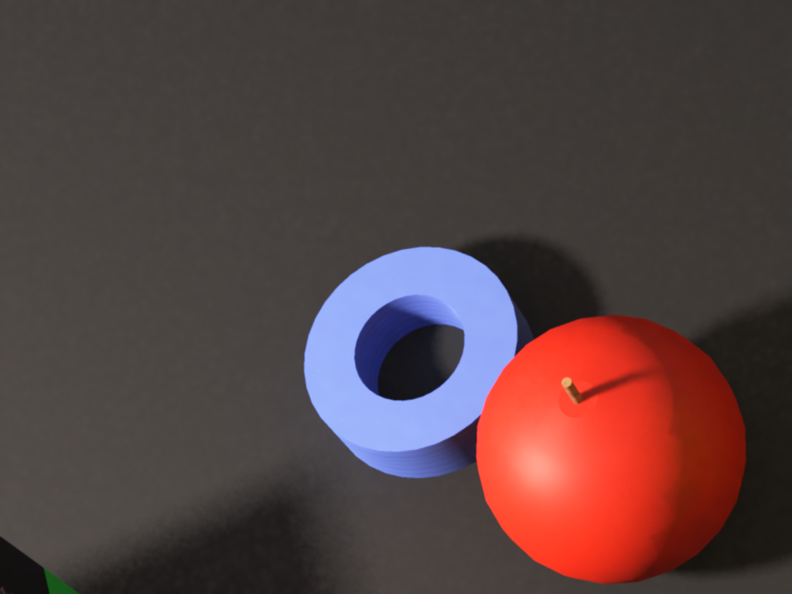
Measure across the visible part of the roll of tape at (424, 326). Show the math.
Physical size ≈ 6.3 cm
Opposite edges: (362, 460), (459, 253)
Size in pixels = √((459 − 362)² + (460 − 253)²) = 229 px
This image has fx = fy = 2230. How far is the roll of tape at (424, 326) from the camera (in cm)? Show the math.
Distance = focal length × physical size ÷ size in pixels = 2230 × 6.3 ÷ 229 = 61.3 cm
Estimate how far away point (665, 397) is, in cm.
53.6
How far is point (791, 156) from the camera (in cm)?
61.9
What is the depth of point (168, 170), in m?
0.69
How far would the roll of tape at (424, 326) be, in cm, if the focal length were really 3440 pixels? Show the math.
Distance = focal length × physical size ÷ size in pixels = 3440 × 6.3 ÷ 229 = 94.6 cm
